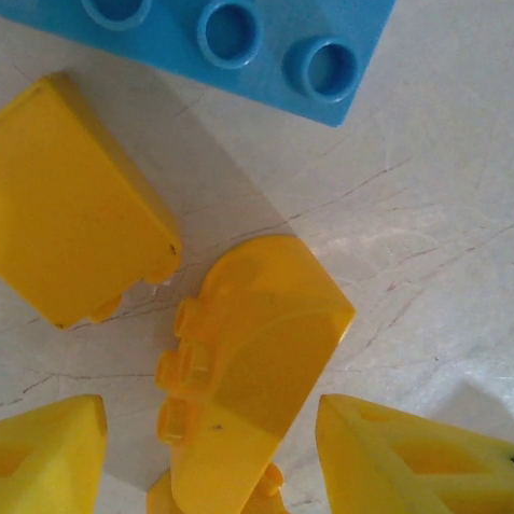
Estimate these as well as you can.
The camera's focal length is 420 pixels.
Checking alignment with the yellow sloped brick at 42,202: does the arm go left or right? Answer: Left
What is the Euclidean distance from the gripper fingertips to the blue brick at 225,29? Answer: About 0.075 meters
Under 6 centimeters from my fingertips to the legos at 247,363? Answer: Yes
